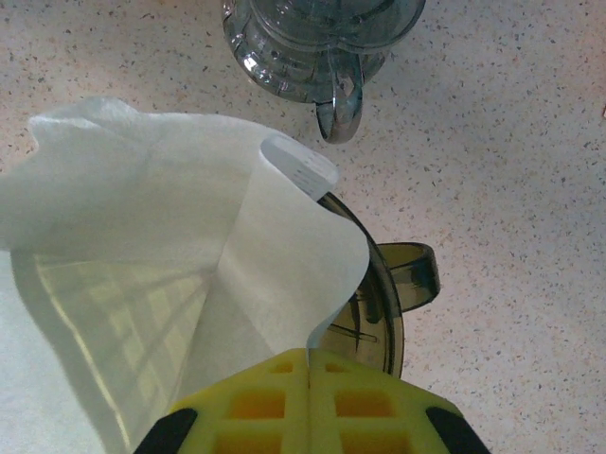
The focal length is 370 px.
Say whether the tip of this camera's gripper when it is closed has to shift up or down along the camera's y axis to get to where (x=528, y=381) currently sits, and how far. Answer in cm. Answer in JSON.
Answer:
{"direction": "down", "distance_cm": 9.0}

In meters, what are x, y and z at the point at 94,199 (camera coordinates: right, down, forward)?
(-0.061, -0.009, 0.106)

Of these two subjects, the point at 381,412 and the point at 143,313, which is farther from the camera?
the point at 143,313

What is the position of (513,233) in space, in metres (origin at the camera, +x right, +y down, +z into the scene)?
(0.161, 0.002, 0.283)

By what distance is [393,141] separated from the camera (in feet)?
0.87

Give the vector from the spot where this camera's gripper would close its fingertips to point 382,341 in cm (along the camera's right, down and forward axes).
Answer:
(2.0, -0.4, 0.8)

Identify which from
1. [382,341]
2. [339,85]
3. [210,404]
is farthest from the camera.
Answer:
[339,85]

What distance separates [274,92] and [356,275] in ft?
0.59

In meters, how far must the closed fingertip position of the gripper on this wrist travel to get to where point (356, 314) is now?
0.02

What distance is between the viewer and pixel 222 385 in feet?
0.23

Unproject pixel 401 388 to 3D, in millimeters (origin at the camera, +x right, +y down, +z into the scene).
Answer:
(18, 30, 69)

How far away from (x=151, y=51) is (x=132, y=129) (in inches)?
7.14

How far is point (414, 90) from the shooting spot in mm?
261

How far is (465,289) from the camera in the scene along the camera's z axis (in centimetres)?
28.6

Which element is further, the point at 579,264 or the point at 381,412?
the point at 579,264

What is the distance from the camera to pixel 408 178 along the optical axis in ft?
0.88

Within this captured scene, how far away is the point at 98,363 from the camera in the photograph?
12.5 cm

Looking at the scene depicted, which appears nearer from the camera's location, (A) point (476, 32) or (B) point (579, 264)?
(A) point (476, 32)

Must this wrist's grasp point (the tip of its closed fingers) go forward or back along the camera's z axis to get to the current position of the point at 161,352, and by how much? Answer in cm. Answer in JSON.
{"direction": "forward", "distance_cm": 4.4}

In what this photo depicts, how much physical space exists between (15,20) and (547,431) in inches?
19.53

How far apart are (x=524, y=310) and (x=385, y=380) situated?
0.902 feet

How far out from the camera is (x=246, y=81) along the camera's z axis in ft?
0.81

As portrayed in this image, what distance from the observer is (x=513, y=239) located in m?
0.28

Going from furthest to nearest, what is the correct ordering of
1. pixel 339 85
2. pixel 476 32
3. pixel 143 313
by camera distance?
pixel 476 32 → pixel 339 85 → pixel 143 313

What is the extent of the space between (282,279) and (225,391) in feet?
0.13

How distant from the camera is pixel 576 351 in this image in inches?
11.96

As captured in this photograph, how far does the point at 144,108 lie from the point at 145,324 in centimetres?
16.4
